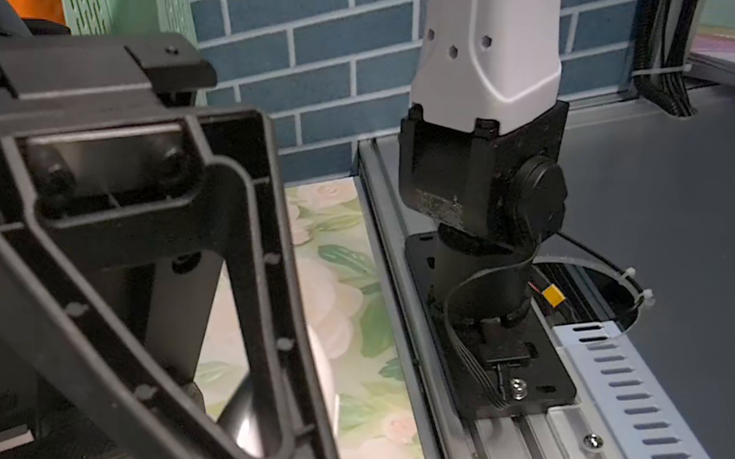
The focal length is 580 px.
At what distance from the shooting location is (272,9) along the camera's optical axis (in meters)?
0.637

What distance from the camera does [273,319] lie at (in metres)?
0.090

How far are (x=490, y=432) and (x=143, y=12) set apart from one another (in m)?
0.474

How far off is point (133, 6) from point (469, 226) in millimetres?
397

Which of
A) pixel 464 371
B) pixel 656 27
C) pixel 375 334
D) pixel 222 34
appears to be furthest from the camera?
pixel 656 27

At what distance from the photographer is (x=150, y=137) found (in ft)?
0.306

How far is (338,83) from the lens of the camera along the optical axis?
682 mm

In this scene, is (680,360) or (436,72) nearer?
(436,72)

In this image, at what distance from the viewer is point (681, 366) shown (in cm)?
42.2

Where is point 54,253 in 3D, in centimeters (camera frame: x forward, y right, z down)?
(7.5, -4.3, 0.2)

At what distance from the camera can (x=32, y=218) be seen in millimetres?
76

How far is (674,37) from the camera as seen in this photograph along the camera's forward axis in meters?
0.708

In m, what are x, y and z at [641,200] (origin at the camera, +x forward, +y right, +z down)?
(0.591, 0.220, -0.013)

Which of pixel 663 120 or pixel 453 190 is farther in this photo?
pixel 663 120

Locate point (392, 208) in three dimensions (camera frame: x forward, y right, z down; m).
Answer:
(0.599, 0.018, -0.015)

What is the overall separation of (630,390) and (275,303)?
36.4 cm

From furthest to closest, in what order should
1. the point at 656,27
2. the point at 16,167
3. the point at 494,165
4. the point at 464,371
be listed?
1. the point at 656,27
2. the point at 464,371
3. the point at 494,165
4. the point at 16,167

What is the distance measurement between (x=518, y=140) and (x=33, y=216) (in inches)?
12.70

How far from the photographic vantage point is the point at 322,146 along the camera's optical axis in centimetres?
70.9

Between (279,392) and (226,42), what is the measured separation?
607 millimetres

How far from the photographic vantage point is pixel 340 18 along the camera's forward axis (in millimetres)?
654

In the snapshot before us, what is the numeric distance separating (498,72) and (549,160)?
65 millimetres

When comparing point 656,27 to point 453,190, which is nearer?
point 453,190
